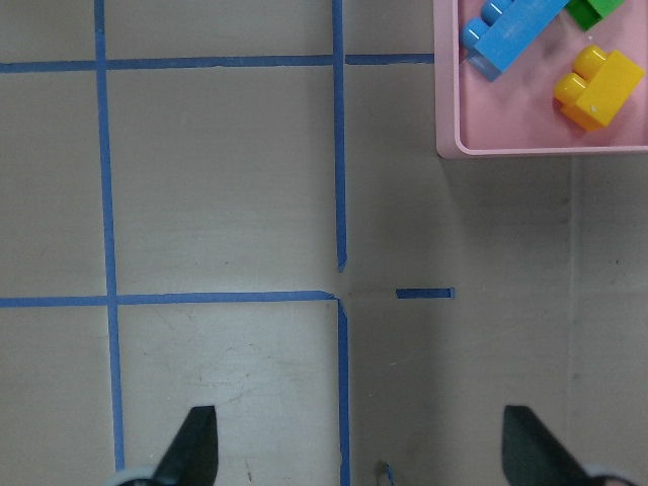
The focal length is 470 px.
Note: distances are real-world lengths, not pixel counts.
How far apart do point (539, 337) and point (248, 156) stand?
0.358m

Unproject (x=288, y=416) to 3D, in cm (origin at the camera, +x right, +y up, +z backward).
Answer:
(-4.1, -18.3, -49.9)

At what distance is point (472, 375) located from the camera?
1.629ft

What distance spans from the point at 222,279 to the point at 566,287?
0.360 m

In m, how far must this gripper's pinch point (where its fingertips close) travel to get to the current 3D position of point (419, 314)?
0.343

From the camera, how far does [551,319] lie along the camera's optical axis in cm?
49.3

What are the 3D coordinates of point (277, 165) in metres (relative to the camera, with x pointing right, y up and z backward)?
(-0.050, 0.082, -0.483)

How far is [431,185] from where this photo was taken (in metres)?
0.484

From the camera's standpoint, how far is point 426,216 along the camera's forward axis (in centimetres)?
48.6

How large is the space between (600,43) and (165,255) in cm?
49.5

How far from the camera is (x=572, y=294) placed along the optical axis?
1.611 ft

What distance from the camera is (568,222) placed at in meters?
0.486

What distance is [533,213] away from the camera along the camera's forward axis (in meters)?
0.486

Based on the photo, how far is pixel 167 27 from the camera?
18.68 inches

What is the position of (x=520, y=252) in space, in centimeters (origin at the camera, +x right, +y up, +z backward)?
(20.2, -0.8, -48.8)

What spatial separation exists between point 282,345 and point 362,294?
0.100 metres

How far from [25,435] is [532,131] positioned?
62.2 cm

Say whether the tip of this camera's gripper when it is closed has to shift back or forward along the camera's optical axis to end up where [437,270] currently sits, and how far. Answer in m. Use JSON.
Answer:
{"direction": "forward", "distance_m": 0.329}

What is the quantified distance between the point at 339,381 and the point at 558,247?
268 millimetres

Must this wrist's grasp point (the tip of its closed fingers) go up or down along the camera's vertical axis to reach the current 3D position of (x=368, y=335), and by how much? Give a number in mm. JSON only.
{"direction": "down", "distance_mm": 38}

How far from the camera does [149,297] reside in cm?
49.2

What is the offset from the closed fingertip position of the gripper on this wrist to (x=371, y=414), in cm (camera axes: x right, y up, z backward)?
(3.5, -12.3, -33.9)
